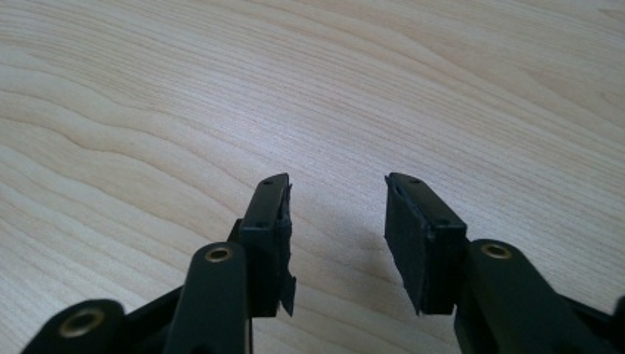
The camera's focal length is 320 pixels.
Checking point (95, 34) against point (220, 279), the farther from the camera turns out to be point (95, 34).
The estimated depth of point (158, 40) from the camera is 17.6 cm.
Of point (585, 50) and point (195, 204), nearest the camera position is point (195, 204).
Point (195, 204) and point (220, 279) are 8.0 cm apart.
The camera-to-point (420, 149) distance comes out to 14.1 cm.
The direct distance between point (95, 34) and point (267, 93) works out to 11.2 cm.
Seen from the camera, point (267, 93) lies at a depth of 15.7 cm.
